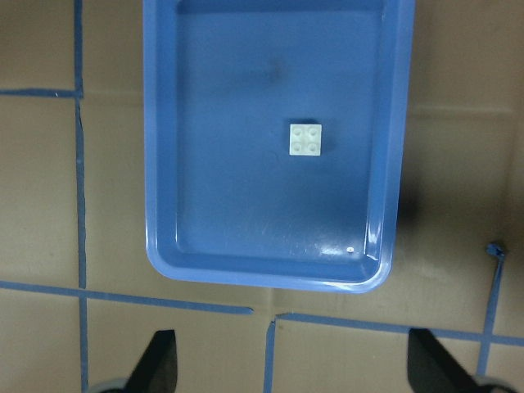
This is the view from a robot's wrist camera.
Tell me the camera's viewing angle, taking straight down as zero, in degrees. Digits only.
12

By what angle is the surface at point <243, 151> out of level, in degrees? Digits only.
0

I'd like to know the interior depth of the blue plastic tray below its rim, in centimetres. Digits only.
3

